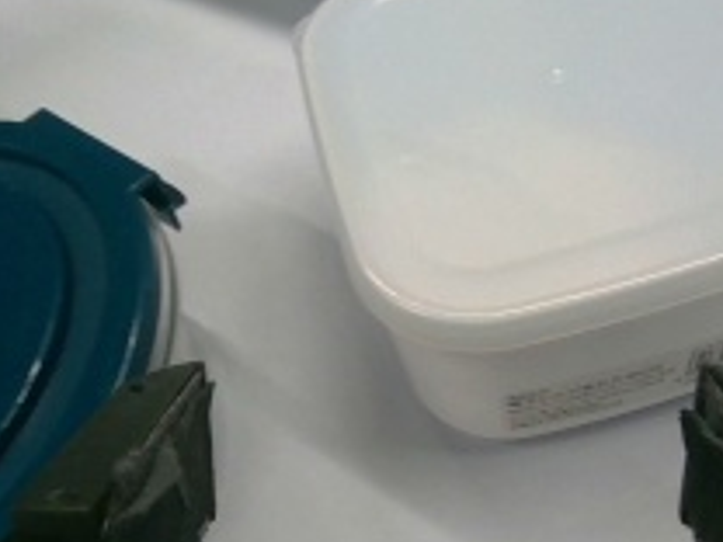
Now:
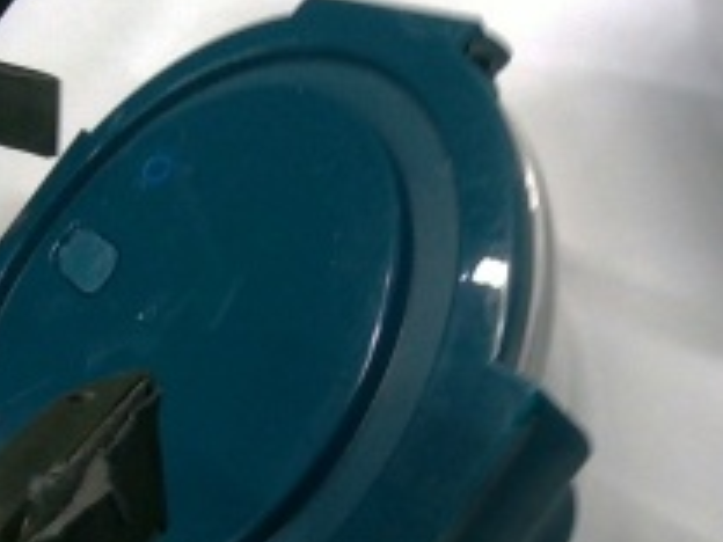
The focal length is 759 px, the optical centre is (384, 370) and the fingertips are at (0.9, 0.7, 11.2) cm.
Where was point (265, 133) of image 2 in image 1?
out of view
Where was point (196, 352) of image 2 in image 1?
out of view
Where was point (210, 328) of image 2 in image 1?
out of view
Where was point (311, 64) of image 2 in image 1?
[22, 169]
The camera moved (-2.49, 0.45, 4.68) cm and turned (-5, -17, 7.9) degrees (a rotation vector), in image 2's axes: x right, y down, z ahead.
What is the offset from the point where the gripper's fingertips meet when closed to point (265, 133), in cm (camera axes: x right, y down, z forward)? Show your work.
Match in image 1: out of view, so can't triangulate
Depth by eye ≈ 14.9 cm
Right of the camera = (x − centre x) × depth / focal length = (265 − 384) × 14.9 / 759 = -2.3 cm
Down from the camera = (y − centre y) × depth / focal length = (133 − 370) × 14.9 / 759 = -4.7 cm
Offset = (right, down, depth) − fingertips = (-2.3, -4.7, 14.9) − (0.9, 0.7, 11.2) = (-3.2, -5.4, 3.7) cm
Would the fingertips close on that exact spot? no
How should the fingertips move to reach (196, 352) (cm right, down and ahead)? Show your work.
Match in image 1: out of view, so can't triangulate
Depth by eye ≈ 13.5 cm
Right of the camera = (x − centre x) × depth / focal length = (196 − 384) × 13.5 / 759 = -3.3 cm
Down from the camera = (y − centre y) × depth / focal length = (352 − 370) × 13.5 / 759 = -0.3 cm
Offset = (right, down, depth) − fingertips = (-3.3, -0.3, 13.5) − (0.9, 0.7, 11.2) = (-4.2, -1.0, 2.3) cm
Would the fingertips close on that exact spot? no
